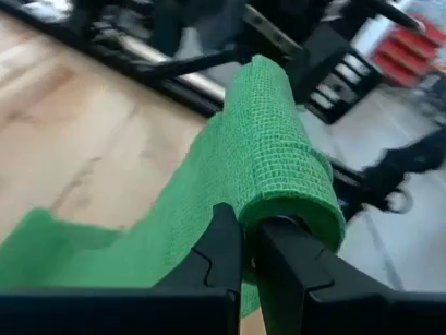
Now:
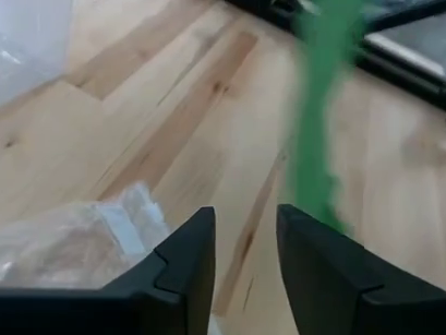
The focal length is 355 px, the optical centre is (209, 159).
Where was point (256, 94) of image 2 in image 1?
[60, 124]
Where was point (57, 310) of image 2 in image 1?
on the gripper
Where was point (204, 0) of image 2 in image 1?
[22, 33]
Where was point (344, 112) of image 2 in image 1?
[154, 143]
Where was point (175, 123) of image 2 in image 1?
out of view
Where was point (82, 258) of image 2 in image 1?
out of view
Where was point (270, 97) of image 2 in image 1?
[76, 127]
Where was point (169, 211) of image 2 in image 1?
out of view
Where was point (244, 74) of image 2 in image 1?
[51, 105]
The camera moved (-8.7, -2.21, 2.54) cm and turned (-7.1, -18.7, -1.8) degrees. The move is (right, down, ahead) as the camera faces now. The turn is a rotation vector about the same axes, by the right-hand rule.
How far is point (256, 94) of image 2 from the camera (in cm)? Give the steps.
Match in image 1: (60, 124)
Lens distortion: small
With the camera's turn undone = (60, 124) rotated by (7.1, 18.7, 1.8) degrees = (184, 80)
Shift in x = 184 − 256 = -72 px
Pixels from centre = 184 − 209 = -25 px
Depth = (focal length × move right − pixels from centre × move ahead) / shift = (355 × (-8.7) − (-25) × 2.54) / (-72) = (-3088.5 − (-63.5)) / (-72) = -3025 / (-72) = 42.0 cm
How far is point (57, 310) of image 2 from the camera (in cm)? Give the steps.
Match in image 1: it moves with the camera, so can't triangulate
Depth ≈ 3.5 cm
